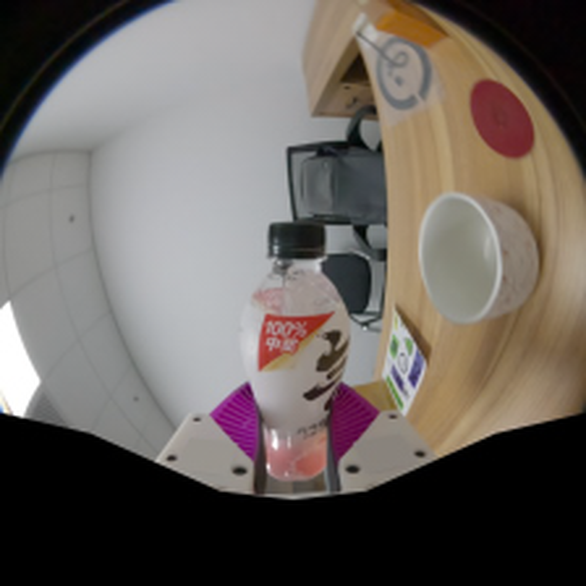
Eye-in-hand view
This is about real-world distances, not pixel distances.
### Say how far the spot at pixel column 417, row 412 is from the spot at pixel column 239, row 124. A rough figure will do. Use a full sentence.
Measured point to point, the spot at pixel column 417, row 412 and the spot at pixel column 239, row 124 are 1644mm apart.

### Depth estimate for the spot at pixel column 417, row 412, please. A rough figure will do. Use a full sentence.
The z-distance from the camera to the spot at pixel column 417, row 412 is 313mm.

### Which one is farther, camera-wise: the spot at pixel column 357, row 275 or the spot at pixel column 432, row 207? Use a full sentence.
Of the spot at pixel column 357, row 275 and the spot at pixel column 432, row 207, the camera is farther from the spot at pixel column 357, row 275.

### Is it the case that the spot at pixel column 440, row 234 is closer to the camera than the spot at pixel column 176, row 160?
yes

### Range to the spot at pixel column 239, row 124? A rough figure will do. Use a full sentence.
The spot at pixel column 239, row 124 sits 1152mm from the camera.

